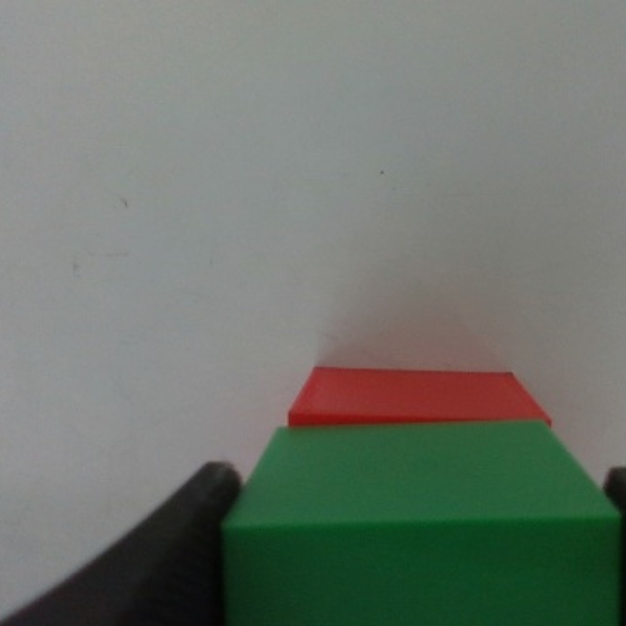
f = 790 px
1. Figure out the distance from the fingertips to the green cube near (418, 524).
1.5 cm.
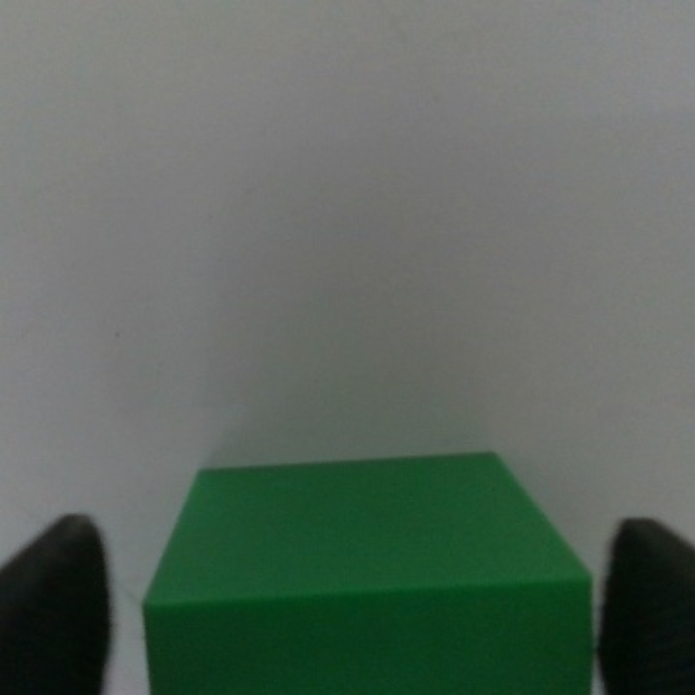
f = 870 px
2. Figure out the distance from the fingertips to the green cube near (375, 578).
1.3 cm.
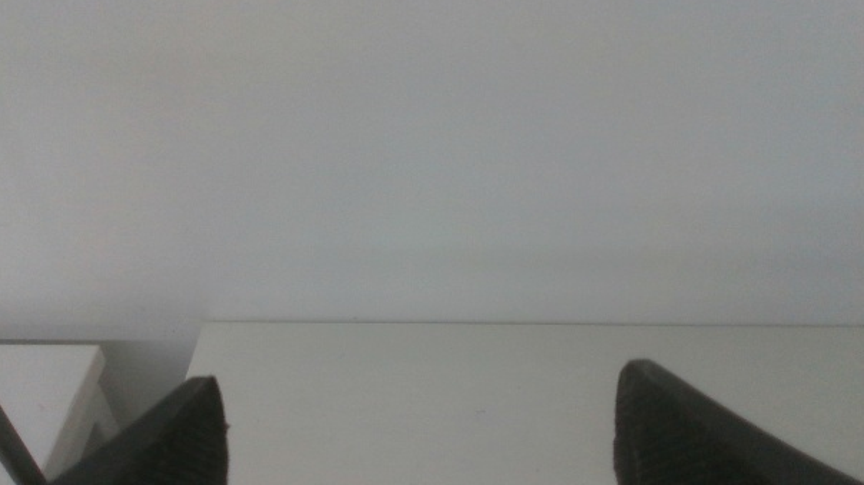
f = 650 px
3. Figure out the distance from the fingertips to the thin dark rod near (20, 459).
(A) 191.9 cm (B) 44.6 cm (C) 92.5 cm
B
